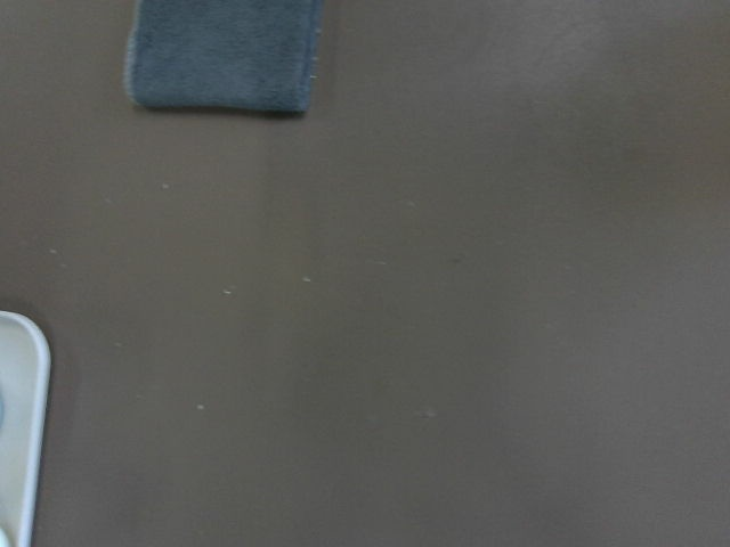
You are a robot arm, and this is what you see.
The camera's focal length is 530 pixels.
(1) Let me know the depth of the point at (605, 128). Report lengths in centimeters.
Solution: 29.8 centimeters, roughly.
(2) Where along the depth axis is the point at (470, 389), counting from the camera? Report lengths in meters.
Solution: Around 0.309 meters.
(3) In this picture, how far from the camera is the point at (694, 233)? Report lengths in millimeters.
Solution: Around 289 millimeters.
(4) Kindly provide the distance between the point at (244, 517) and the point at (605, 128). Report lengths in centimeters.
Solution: The distance is about 32.0 centimeters.
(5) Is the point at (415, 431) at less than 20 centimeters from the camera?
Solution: No
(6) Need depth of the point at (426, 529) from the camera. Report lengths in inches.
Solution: I'd estimate 12.3 inches.
